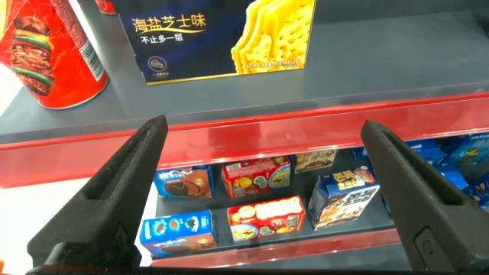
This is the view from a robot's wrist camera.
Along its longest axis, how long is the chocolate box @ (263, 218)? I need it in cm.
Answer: about 14.1 cm
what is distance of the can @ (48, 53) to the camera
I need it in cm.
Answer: about 18.4 cm
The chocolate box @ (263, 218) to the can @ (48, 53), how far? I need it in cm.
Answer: about 39.1 cm
